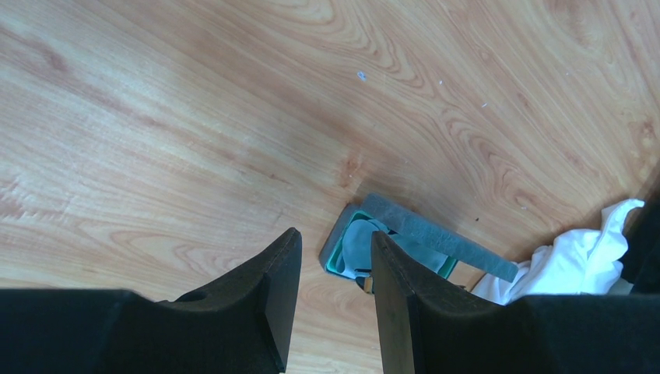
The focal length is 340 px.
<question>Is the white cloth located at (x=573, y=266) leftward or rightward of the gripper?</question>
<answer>Right.</answer>
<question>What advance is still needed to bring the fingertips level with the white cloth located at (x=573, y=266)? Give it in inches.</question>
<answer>5.2 in.</answer>
